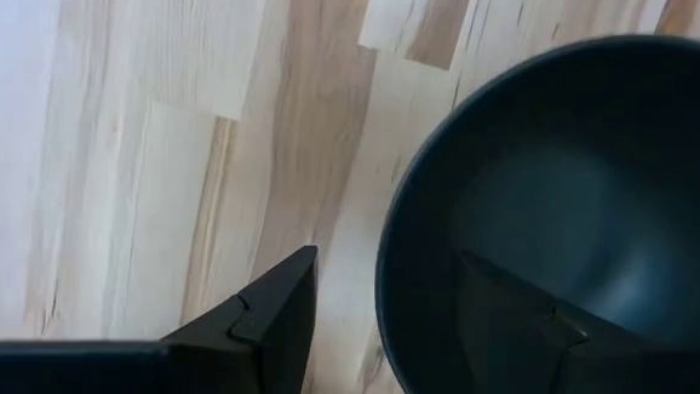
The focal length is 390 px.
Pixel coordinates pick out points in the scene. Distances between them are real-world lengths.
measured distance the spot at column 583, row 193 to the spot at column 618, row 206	0.6 in
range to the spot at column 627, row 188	6.5 in
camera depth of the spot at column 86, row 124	7.0 in
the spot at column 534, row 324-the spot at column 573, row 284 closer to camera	The spot at column 534, row 324
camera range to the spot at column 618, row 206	6.6 in
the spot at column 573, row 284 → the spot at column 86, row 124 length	9.2 in
